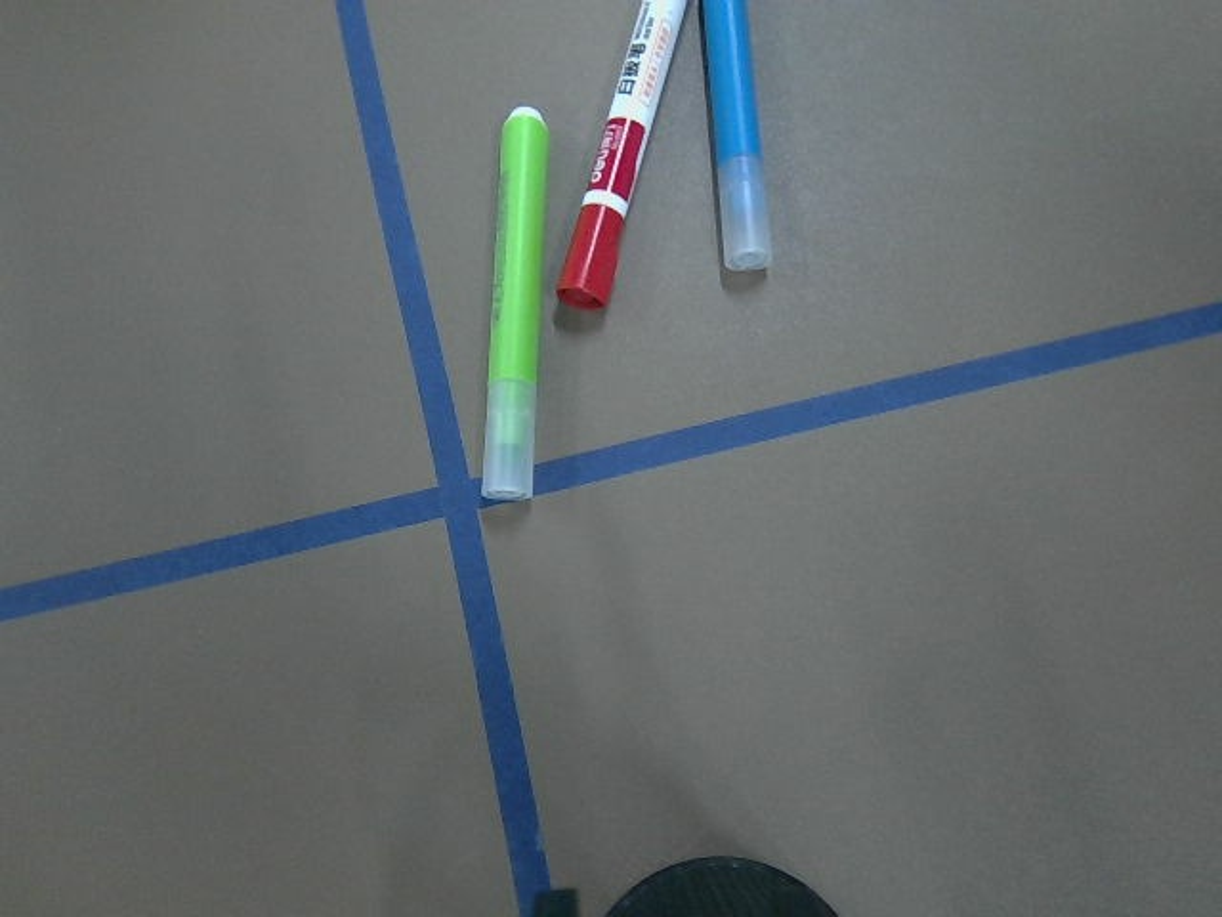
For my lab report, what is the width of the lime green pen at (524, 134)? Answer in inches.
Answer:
Best guess: 0.6 in.
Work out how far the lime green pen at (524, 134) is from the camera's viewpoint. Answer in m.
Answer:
About 0.294 m from the camera.
